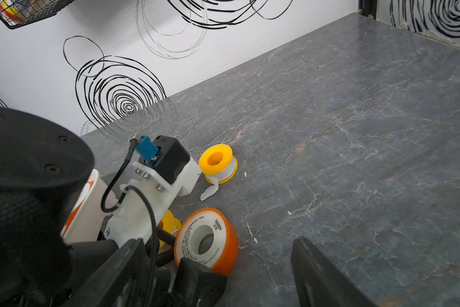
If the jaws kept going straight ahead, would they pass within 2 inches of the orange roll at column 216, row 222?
No.
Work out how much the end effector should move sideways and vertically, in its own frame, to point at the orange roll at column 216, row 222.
0.1 inches to the left, then 3.7 inches down.
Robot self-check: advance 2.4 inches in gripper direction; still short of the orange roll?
Yes.
